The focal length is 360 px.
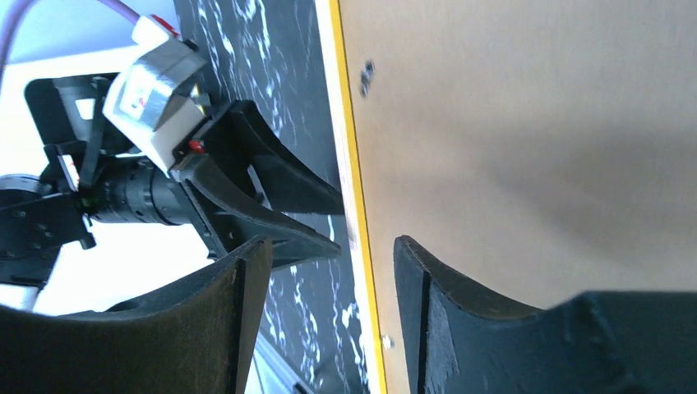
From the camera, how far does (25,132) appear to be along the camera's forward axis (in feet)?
1.49

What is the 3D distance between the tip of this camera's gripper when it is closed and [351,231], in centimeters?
13.1

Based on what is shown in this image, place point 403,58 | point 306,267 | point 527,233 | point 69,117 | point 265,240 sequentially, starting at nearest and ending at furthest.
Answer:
point 265,240
point 527,233
point 403,58
point 69,117
point 306,267

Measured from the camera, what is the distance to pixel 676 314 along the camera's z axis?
33 millimetres

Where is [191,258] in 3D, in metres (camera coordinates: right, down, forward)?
(-0.240, 0.088, 0.538)

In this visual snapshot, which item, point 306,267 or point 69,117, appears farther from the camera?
point 306,267

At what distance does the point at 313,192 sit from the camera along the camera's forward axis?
11.20 inches

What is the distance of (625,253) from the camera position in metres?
0.14

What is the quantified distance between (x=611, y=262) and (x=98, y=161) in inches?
12.52

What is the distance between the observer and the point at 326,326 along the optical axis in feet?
1.36

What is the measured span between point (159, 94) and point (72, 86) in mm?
99

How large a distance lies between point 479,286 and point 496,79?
11.0 centimetres

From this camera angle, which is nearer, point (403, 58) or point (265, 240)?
point (265, 240)

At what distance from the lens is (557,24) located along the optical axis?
0.14m

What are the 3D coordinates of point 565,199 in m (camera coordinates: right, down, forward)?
(0.094, 0.000, 0.154)

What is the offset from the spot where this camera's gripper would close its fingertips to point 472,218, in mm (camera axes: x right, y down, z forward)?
(75, -8, 44)

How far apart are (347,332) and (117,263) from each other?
1.260 feet

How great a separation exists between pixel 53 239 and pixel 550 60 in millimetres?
311

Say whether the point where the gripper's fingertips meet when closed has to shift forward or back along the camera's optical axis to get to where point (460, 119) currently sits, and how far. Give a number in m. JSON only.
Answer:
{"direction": "forward", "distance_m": 0.032}

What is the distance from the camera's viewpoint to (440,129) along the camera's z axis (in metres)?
0.19

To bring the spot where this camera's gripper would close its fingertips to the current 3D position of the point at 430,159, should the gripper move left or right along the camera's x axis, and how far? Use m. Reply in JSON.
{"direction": "right", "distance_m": 0.055}

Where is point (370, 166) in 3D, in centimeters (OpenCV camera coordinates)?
(1.5, -2.4, 25.0)

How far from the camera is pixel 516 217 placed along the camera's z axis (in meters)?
0.17

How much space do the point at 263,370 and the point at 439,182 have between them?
0.68 metres

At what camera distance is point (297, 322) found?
1.606ft

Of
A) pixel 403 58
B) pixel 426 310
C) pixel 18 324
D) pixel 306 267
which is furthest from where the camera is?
pixel 306 267

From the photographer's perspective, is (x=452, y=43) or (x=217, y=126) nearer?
(x=452, y=43)
